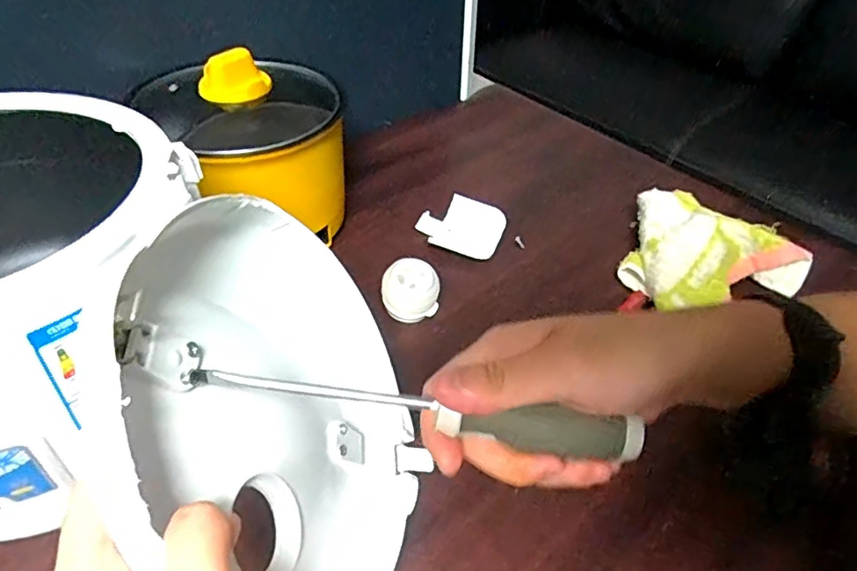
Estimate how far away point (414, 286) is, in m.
0.45
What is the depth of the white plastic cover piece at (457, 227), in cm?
55.5
